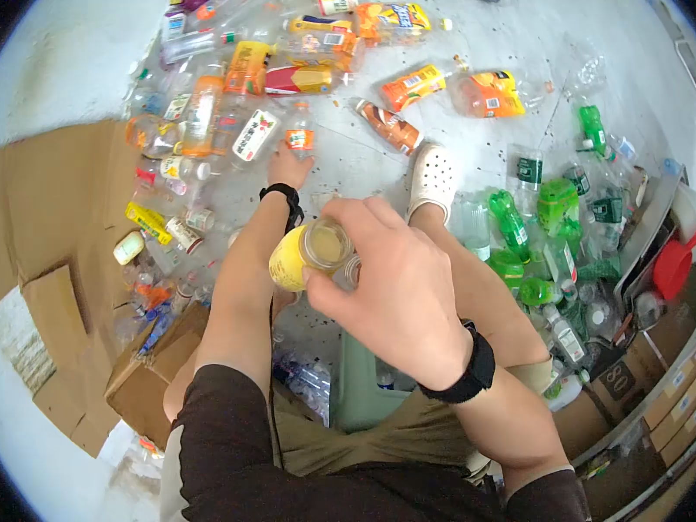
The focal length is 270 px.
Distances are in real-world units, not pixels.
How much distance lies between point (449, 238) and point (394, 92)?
29.8 centimetres

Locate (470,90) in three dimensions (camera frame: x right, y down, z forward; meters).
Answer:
(0.238, -0.333, 0.403)

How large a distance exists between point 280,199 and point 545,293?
626 mm

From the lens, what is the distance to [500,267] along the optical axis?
54.8 cm

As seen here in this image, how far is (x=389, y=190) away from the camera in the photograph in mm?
579

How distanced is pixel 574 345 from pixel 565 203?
0.38 metres

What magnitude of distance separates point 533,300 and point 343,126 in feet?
1.97

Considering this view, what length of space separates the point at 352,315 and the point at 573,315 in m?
0.73

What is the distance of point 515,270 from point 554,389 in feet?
1.49

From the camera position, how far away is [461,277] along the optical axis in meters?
0.36

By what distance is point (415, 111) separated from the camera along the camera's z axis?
48.9 centimetres

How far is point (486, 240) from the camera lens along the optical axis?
552 millimetres

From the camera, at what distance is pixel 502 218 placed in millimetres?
548

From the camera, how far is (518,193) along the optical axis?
530 millimetres

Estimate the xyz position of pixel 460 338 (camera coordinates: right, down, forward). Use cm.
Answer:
(7.4, 5.2, 16.2)

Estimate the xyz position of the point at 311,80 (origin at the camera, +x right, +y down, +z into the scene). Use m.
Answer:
(-0.073, -0.348, 0.427)

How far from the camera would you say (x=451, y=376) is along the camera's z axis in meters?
0.15

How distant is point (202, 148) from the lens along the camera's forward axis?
456 mm
